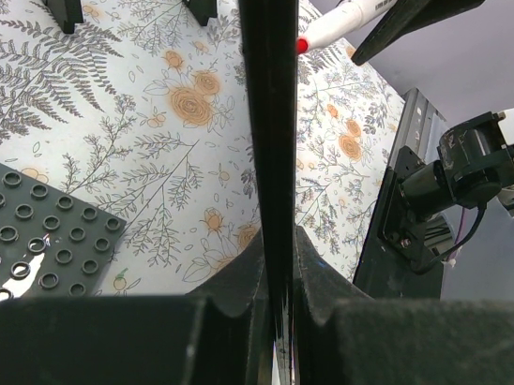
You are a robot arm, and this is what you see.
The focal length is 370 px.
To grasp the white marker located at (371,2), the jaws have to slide right.
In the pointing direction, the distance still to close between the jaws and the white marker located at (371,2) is 3.9 cm.
